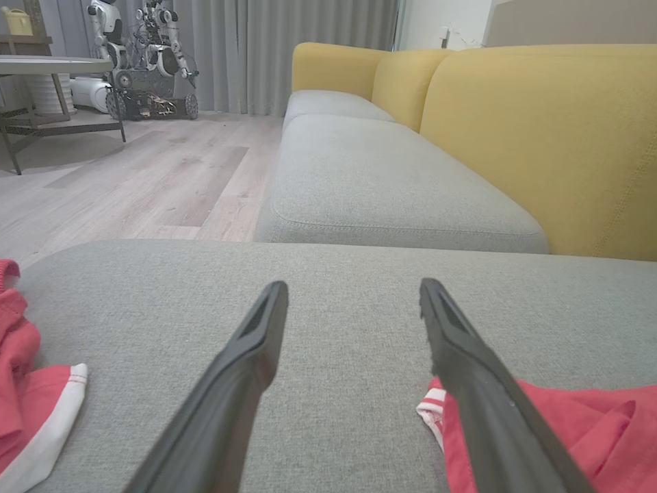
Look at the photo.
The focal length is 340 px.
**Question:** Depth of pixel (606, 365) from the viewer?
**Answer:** 9.6 inches

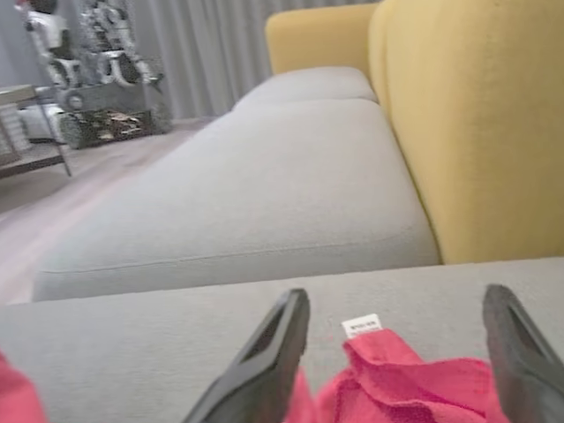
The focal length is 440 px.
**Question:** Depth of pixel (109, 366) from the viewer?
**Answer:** 13.2 inches

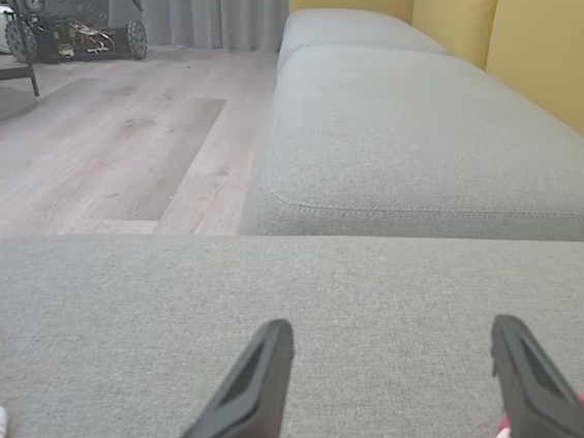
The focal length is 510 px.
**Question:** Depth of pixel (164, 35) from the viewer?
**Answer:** 144.5 inches

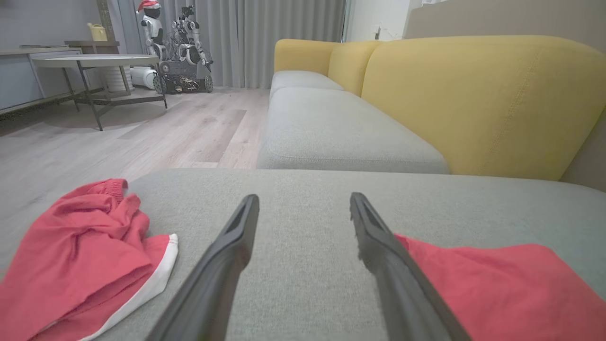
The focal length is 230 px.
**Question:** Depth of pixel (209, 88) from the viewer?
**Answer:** 118.8 inches

